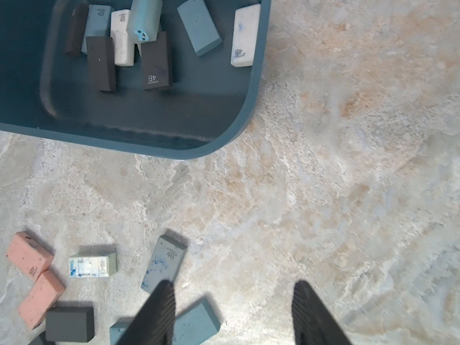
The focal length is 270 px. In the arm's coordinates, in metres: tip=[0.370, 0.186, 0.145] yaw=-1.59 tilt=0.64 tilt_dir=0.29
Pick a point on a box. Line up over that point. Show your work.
Box: at (3, 23)
Where the gripper would land: (273, 232)
Gap right in the picture ≈ -0.231 m
Gap up in the picture ≈ 0.165 m
Picture right, in the arm's axes = (cos(yaw), sin(yaw)) = (cos(-1.59), sin(-1.59)) = (-0.019, -1.000)
Picture up, in the arm's axes = (-sin(yaw), cos(yaw)) = (1.000, -0.019)
Move = gap right × picture right + gap up × picture up = -0.231 × (-0.019, -1.000) + 0.165 × (1.000, -0.019) = (0.169, 0.228) m
Goal = tip + move = (0.370, 0.186) + (0.169, 0.228) = (0.539, 0.414) m
Length of the move = √(0.169² + 0.228²) = 0.284 m
Already lined up (within 0.02 m)? 0.284 ≥ 0.02, so no
